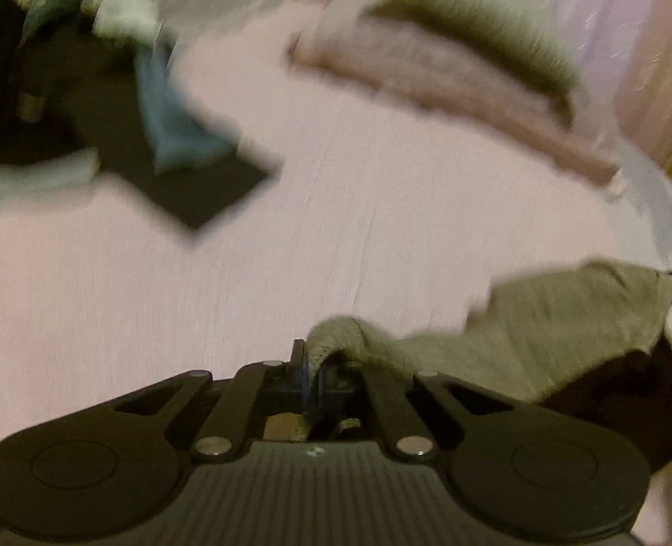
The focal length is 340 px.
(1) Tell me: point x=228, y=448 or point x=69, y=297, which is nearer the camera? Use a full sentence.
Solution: Checking point x=228, y=448 against point x=69, y=297, the one with less depth is point x=228, y=448.
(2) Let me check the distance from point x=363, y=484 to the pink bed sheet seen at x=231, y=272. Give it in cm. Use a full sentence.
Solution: Measured in 3D, the distance from point x=363, y=484 to the pink bed sheet seen at x=231, y=272 is 23.0 cm.
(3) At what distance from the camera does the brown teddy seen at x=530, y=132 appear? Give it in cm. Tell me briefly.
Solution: I don't see a brown teddy.
